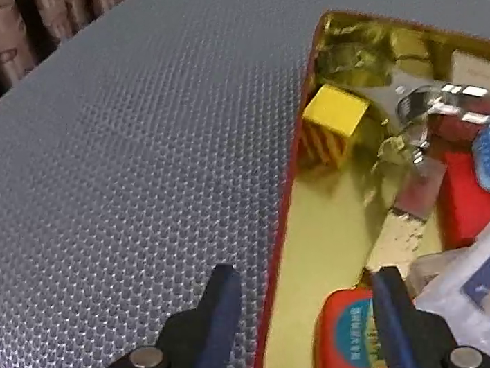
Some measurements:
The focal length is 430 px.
The width of the yellow cube is 0.031 m.
From one end to the other, the yellow cube is roughly 0.045 m.
